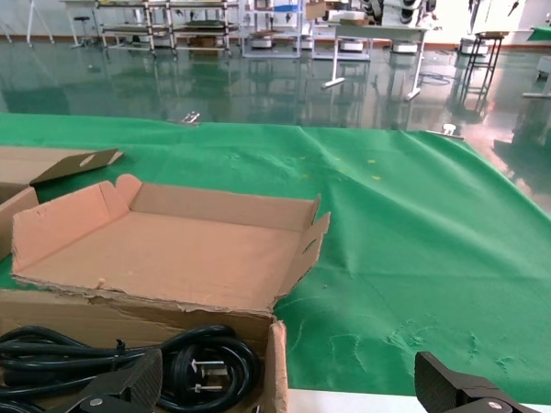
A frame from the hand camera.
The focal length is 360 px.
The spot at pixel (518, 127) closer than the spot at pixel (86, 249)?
Nope
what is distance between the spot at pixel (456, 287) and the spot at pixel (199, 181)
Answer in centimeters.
About 35.7 cm
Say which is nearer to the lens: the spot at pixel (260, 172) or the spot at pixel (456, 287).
The spot at pixel (456, 287)
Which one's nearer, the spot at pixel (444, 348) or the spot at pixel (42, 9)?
The spot at pixel (444, 348)
